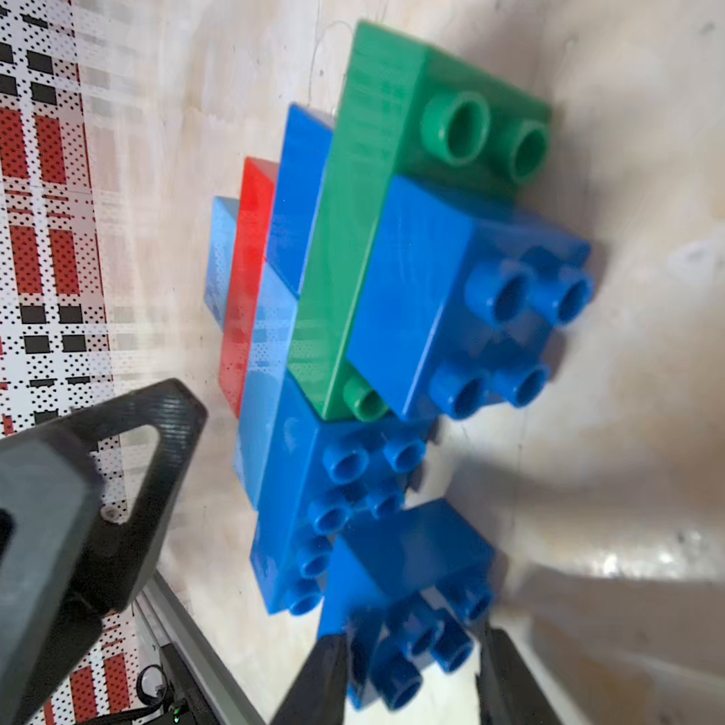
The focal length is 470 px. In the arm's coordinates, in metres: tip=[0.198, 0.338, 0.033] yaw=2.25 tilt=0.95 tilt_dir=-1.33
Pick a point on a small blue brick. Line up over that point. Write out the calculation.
Small blue brick: at (406, 564)
Spot straight below the gripper: (408, 670)
Offset right in the image ≈ -0.004 m
Offset up in the image ≈ 0.020 m
Image right, in the arm's axes = (cos(yaw), sin(yaw)) = (cos(2.25), sin(2.25)) = (-0.628, 0.778)
Image up, in the arm's axes = (-sin(yaw), cos(yaw)) = (-0.778, -0.628)
Move = offset right × image right + offset up × image up = -0.004 × (-0.628, 0.778) + 0.020 × (-0.778, -0.628) = (-0.013, -0.016) m
Goal = tip + move = (0.198, 0.338) + (-0.013, -0.016) = (0.185, 0.322) m
Length of the move = √((-0.013)² + (-0.016)²) = 0.021 m
Lined up to begin with (within 0.02 m)? 0.021 ≥ 0.02, so no
